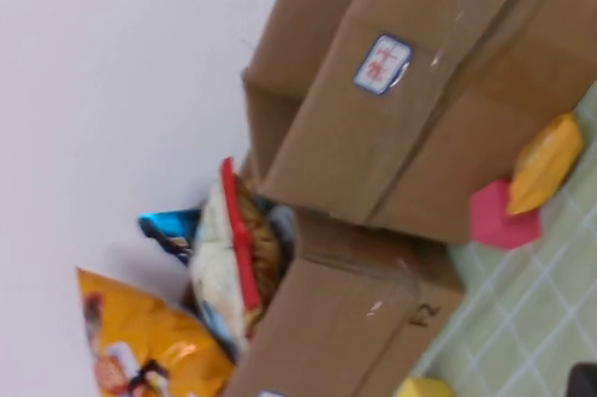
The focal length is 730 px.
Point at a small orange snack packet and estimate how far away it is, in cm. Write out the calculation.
Pixel: (544, 163)
Edges: (512, 214), (573, 117)
Apparent size = √((573 - 512)² + (214 - 117)²) = 115 px
Real size ≈ 7.6 cm
Depth = focal length · real size / apparent size = 730 · 7.6 / 115 = 48.2 cm
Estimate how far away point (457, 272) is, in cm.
60.8
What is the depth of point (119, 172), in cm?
72.1
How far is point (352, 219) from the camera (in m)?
0.556
